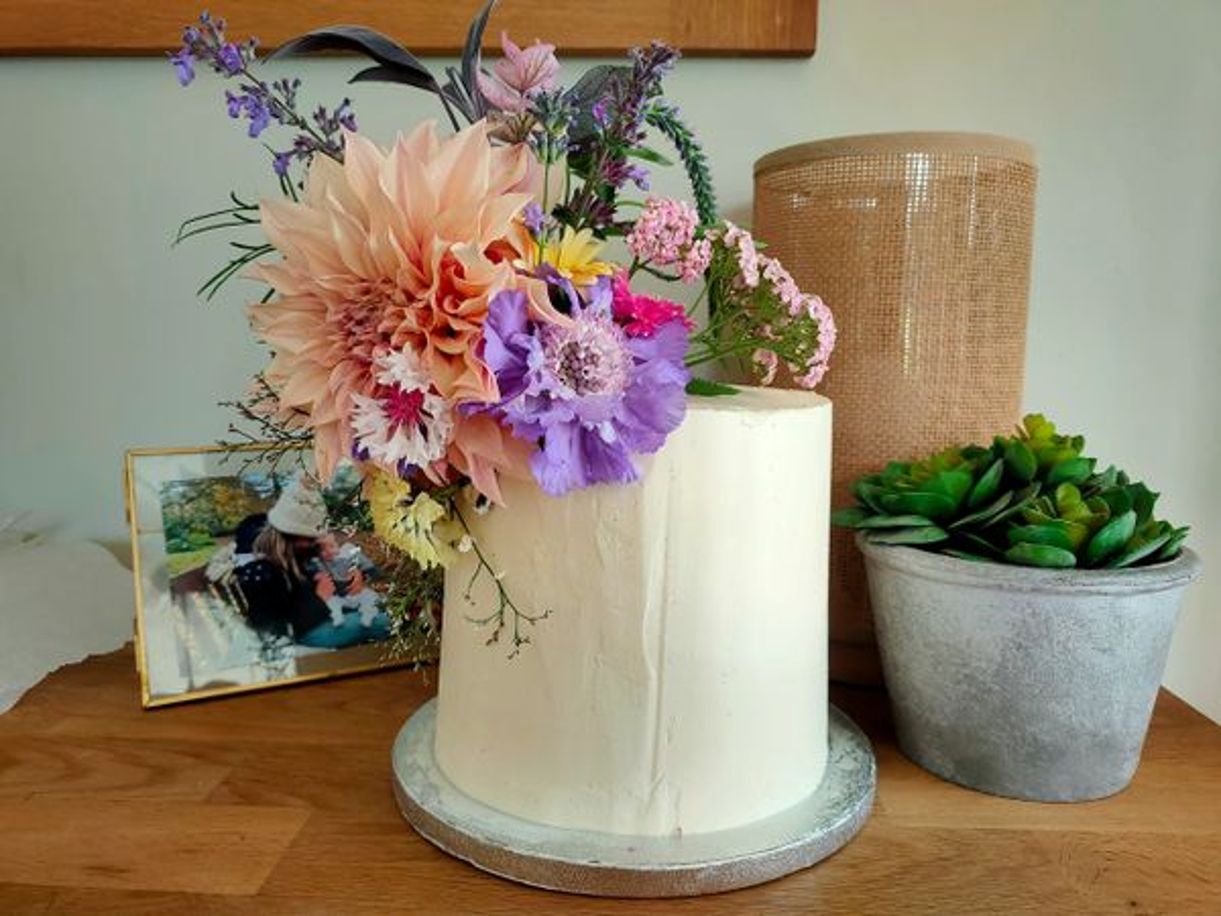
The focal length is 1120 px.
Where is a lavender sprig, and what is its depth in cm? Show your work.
Pixel: (261, 94)
Edges: (184, 33), (342, 157)
Apparent span = sqrt((342 - 184)^2 + (157 - 33)^2) = 201 px
Physical span ≈ 7.8 cm
Distance from the camera = focal length * physical span / apparent span = 1120 * 7.8 / 201 = 43.5 cm
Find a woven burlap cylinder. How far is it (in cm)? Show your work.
Pixel: (904, 308)
Edges: (876, 682), (916, 133)
Apparent span = sqrt((916 - 876)^2 + (682 - 133)^2) = 550 px
Physical span ≈ 28.2 cm
Distance from the camera = focal length * physical span / apparent span = 1120 * 28.2 / 550 = 57.4 cm
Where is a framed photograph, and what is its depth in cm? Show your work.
Pixel: (253, 573)
Edges: (131, 516), (432, 650)
Apparent span = sqrt((432 - 131)^2 + (650 - 516)^2) = 329 px
Physical span ≈ 17.7 cm
Distance from the camera = focal length * physical span / apparent span = 1120 * 17.7 / 329 = 60.3 cm
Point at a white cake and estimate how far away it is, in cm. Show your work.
Pixel: (656, 634)
Edges: (513, 813), (827, 402)
Apparent span = sqrt((827 - 513)^2 + (813 - 402)^2) = 517 px
Physical span ≈ 20.5 cm
Distance from the camera = focal length * physical span / apparent span = 1120 * 20.5 / 517 = 44.4 cm
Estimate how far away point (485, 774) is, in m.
0.464
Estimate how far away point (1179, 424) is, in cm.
70.4
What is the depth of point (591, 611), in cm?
43.8
